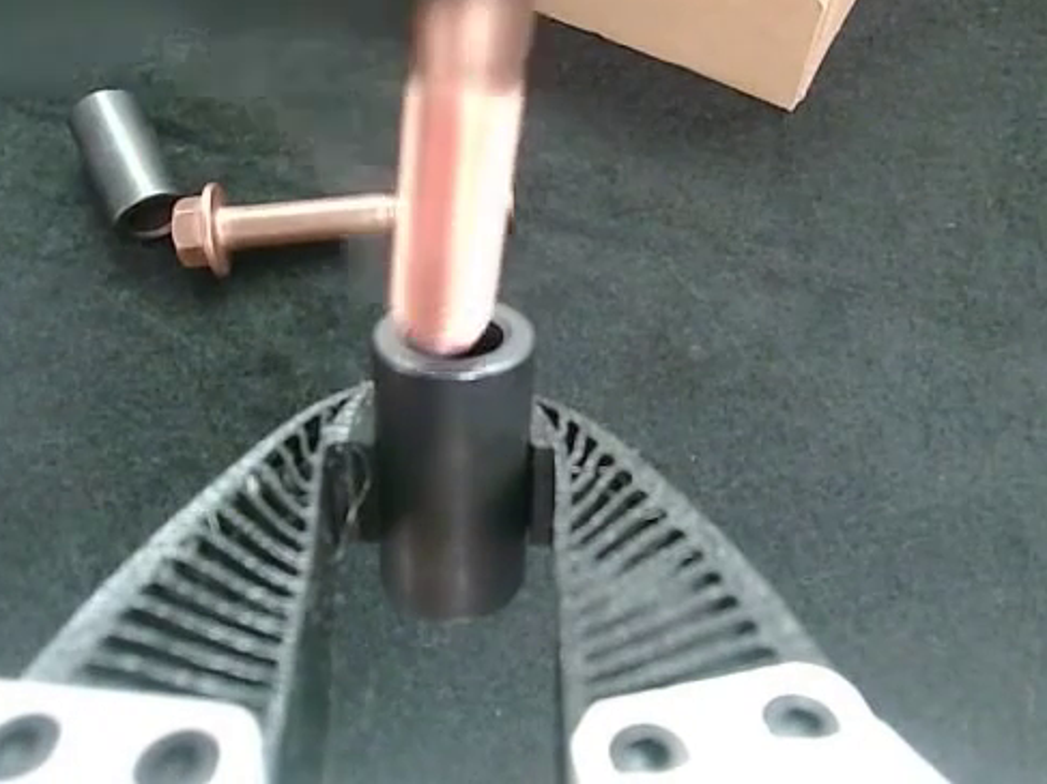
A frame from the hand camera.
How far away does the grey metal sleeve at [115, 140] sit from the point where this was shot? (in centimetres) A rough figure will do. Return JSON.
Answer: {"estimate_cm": 22}
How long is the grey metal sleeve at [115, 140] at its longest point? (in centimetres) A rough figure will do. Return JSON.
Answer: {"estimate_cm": 4}
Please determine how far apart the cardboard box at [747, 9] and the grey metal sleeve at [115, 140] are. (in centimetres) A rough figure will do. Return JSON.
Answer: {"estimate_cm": 15}
